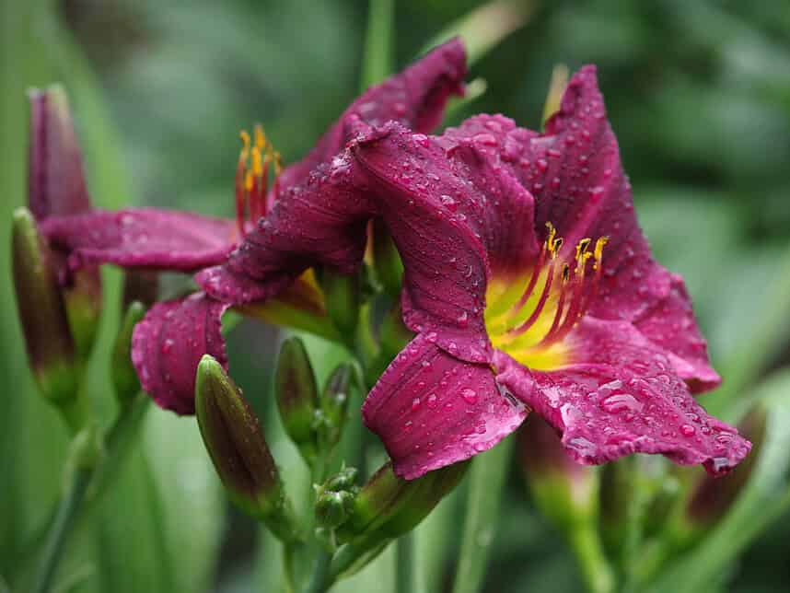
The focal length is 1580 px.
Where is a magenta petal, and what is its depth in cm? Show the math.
Location: (625, 410)
Endpoints: (499, 374), (749, 446)
Apparent size = sqrt((749 - 499)^2 + (446 - 374)^2) = 260 px
Real size ≈ 6.0 cm
Distance from the camera = focal length * real size / apparent size = 1580 * 6.0 / 260 = 36.5 cm
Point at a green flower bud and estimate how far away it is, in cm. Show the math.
Location: (63, 200)
Endpoints: (42, 90), (89, 353)
Apparent size = sqrt((89 - 42)^2 + (353 - 90)^2) = 267 px
Real size ≈ 7.5 cm
Distance from the camera = focal length * real size / apparent size = 1580 * 7.5 / 267 = 44.4 cm
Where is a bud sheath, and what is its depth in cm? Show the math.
Location: (41, 312)
Endpoints: (18, 208), (63, 404)
Apparent size = sqrt((63 - 18)^2 + (404 - 208)^2) = 201 px
Real size ≈ 5.5 cm
Distance from the camera = focal length * real size / apparent size = 1580 * 5.5 / 201 = 43.2 cm
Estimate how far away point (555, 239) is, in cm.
40.3
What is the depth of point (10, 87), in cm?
56.8
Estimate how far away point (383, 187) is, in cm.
36.0
